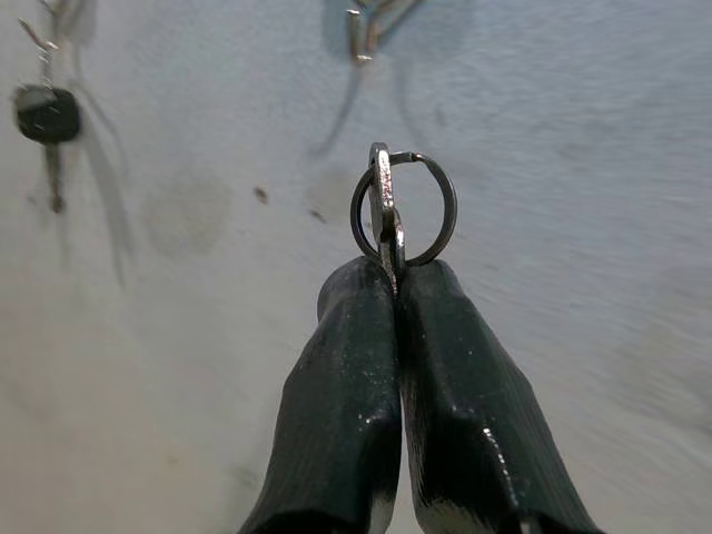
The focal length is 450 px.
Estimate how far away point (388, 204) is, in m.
0.092
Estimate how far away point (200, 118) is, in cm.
23.9
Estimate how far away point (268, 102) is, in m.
0.213
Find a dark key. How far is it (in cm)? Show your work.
Position in the image: (48, 111)
Endpoints: (47, 87), (47, 144)
Apparent size = 144 - 87 = 57 px
True size ≈ 3.5 cm
Distance from the camera = focal length * true size / apparent size = 450 * 3.5 / 57 = 27.6 cm
